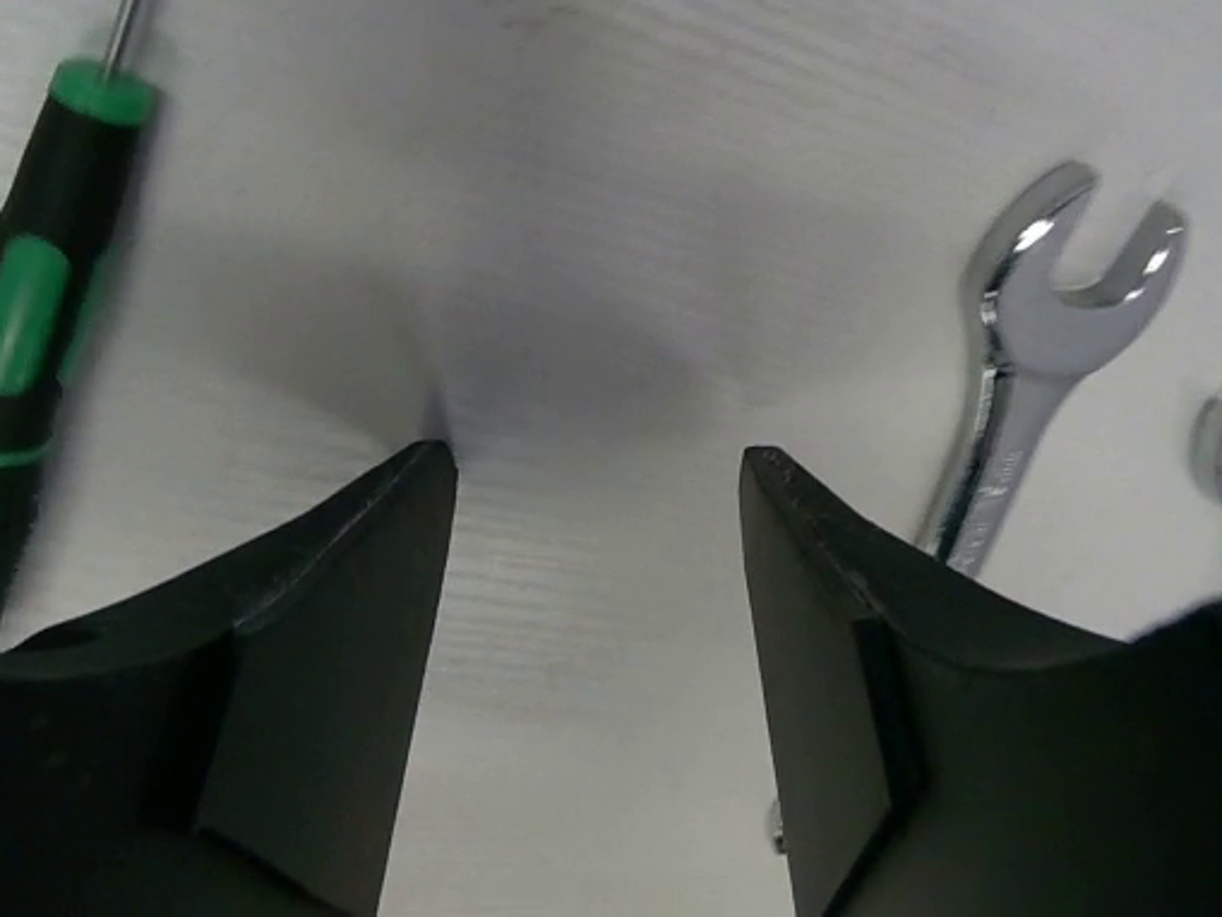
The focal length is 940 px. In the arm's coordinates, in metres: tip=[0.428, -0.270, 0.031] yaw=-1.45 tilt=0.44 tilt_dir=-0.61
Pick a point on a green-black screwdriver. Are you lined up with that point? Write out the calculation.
Green-black screwdriver: pixel (22, 318)
Spot straight below the gripper: (585, 440)
Offset right in the picture ≈ -0.071 m
Offset up in the picture ≈ 0.038 m
Picture right, in the arm's axes = (cos(yaw), sin(yaw)) = (cos(-1.45), sin(-1.45)) = (0.121, -0.993)
Picture up, in the arm's axes = (-sin(yaw), cos(yaw)) = (0.993, 0.121)
Move = offset right * picture right + offset up * picture up = -0.071 * (0.121, -0.993) + 0.038 * (0.993, 0.121) = (0.029, 0.075) m
Goal = tip + move = (0.428, -0.270) + (0.029, 0.075) = (0.457, -0.195) m
Distance to move = sqrt(0.029^2 + 0.075^2) = 0.080 m
Lined up (within 0.02 m)? 0.080 >= 0.02, so no
